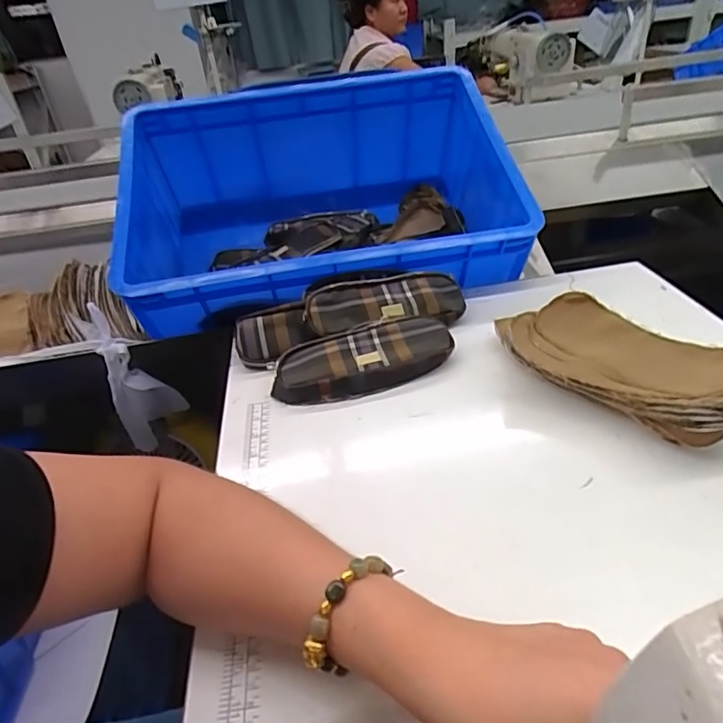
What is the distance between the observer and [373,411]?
1.631 ft

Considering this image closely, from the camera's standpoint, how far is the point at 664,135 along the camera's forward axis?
3.309ft

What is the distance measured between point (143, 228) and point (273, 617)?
60.4 cm

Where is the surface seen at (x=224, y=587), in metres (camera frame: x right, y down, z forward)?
(-0.077, 0.127, 0.292)

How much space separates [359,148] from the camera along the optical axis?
866mm

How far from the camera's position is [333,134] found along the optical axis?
2.716 feet

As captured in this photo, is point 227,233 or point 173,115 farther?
point 227,233

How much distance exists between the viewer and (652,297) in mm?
617

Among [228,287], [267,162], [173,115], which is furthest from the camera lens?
[267,162]

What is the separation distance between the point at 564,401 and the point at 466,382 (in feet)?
0.302

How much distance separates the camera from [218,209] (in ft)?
2.929

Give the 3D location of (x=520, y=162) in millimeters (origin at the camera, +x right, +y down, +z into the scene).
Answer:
(313, -391, 1021)

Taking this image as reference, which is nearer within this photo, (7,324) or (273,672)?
(273,672)

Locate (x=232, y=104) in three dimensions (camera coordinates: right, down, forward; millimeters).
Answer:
(-187, -373, 750)

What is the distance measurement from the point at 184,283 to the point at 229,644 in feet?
1.320

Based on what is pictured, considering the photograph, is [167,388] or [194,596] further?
[167,388]

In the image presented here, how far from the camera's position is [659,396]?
411 millimetres

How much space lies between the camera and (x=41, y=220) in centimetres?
92.3

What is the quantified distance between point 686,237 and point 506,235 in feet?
5.044

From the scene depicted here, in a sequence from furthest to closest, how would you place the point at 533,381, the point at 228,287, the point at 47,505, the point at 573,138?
1. the point at 573,138
2. the point at 228,287
3. the point at 533,381
4. the point at 47,505

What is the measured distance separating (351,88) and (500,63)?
1.473m

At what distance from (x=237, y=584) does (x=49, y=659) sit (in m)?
0.602

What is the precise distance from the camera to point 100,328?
26.04 inches
